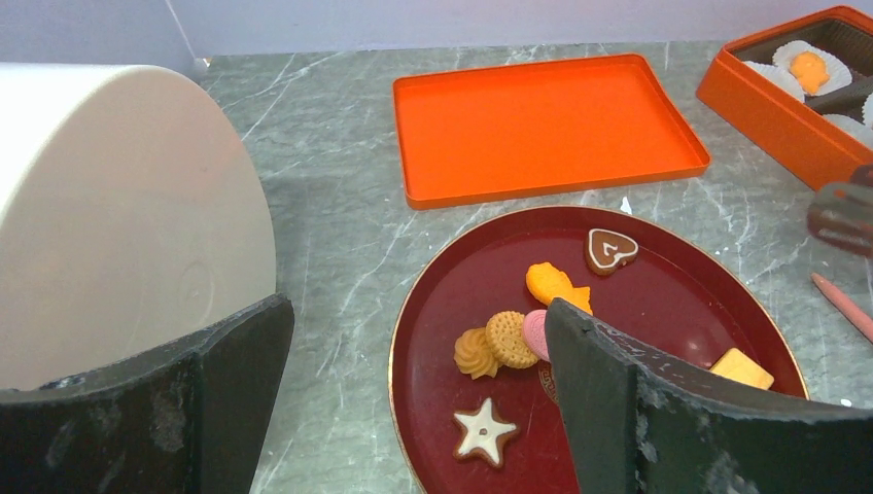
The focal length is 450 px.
Which direction, left or right, do you sweep the star to get it farther from the gripper, as the camera sees it?
(a) left (b) right
(b) right

Cropping away the lower part of the picture bit by bit, which of the star or the brown heart cookie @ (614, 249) is the last to remain?
(a) the star (b) the brown heart cookie
(b) the brown heart cookie

Measuring sideways from the brown heart cookie, which edge of the frame, left or right, could a ruler reach in the shortest distance?
(a) right (b) left
(a) right

Would the plate @ (671, 298) be on the left or right hand side of a person looking over the camera's shoulder?
(a) right (b) left
(a) right

